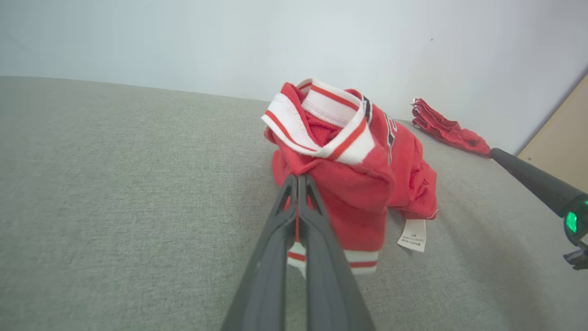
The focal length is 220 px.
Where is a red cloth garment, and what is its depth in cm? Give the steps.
Position in the image: (442, 128)
Opposite edges: (443, 141), (456, 121)
Size in the image = sqrt((456 - 443)**2 + (141 - 121)**2) = 24 px
Physical size ~ 5.1 cm
Depth = focal length * physical size / size in the image = 220 * 5.1 / 24 = 46.8 cm
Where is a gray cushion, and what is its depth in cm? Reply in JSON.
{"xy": [139, 187], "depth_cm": 19.2}
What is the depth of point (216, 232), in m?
0.18
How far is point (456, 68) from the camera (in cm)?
71.9
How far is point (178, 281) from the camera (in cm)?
14.9
